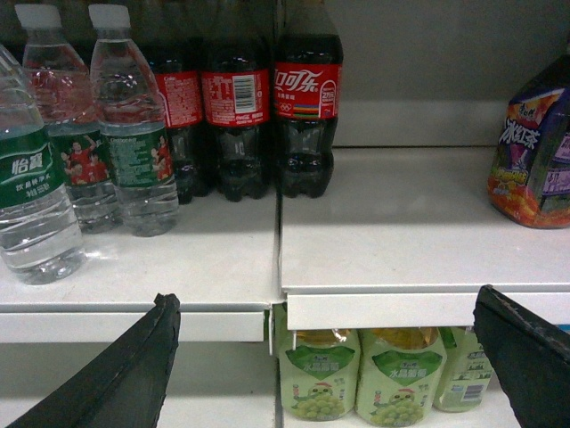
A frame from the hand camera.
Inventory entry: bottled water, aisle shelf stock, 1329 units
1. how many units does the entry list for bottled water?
1329 units
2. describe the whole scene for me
Two white shelf levels are in view, with clear water bottles and red-labelled cola bottles on the left and middle of the upper one and a colourful purple package at the right. Green packages with grape pictures sit on the level below. Two dark gripper fingers reach in from the bottom corners.
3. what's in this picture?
A gripper's view of white shelves holding clear water bottles, dark cola bottles, a purple packet and some green drink packages.
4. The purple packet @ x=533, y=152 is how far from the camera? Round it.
36 cm
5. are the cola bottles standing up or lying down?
standing upright
